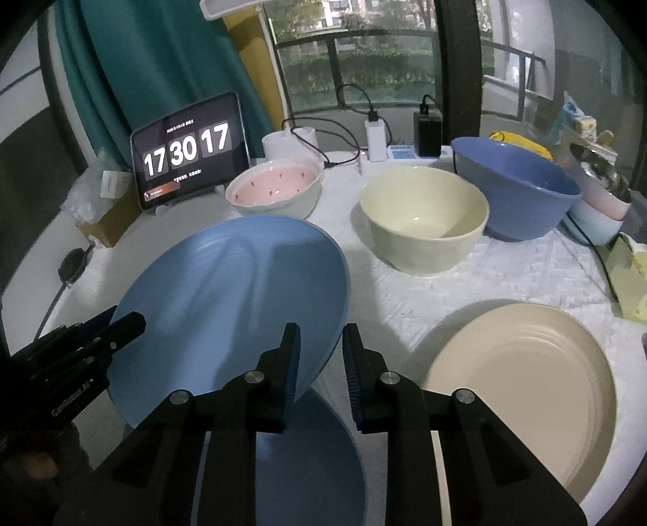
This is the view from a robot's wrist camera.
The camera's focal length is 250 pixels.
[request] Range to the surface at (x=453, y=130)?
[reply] approx. 0.411 m
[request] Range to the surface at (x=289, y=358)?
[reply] approx. 0.090 m
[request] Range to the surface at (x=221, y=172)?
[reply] approx. 0.394 m
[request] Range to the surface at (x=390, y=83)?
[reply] approx. 1.438 m
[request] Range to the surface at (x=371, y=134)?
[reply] approx. 0.316 m
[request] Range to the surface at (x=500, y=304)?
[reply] approx. 0.180 m
